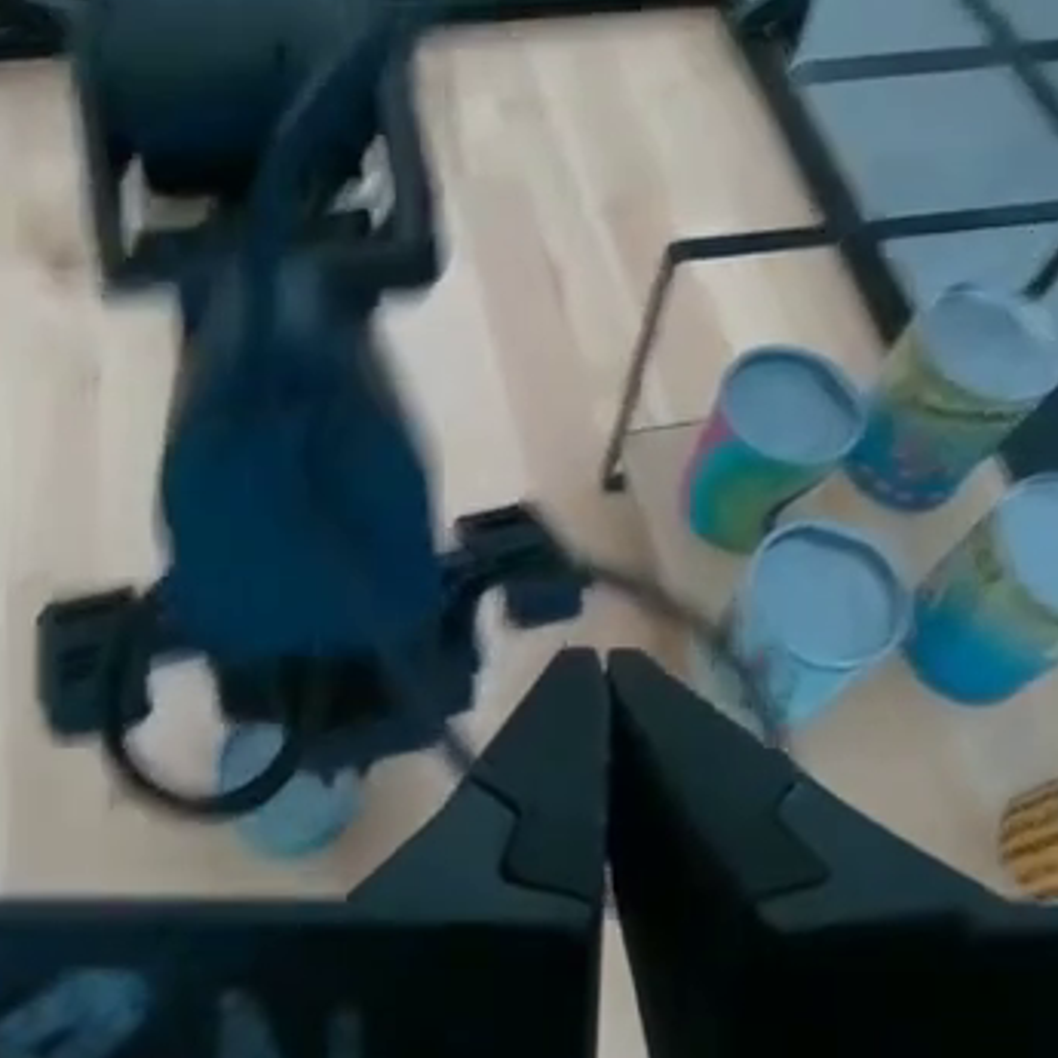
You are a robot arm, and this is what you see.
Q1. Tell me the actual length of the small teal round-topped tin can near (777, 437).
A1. 9.8 cm

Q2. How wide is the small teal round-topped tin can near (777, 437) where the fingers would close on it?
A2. 5.3 cm

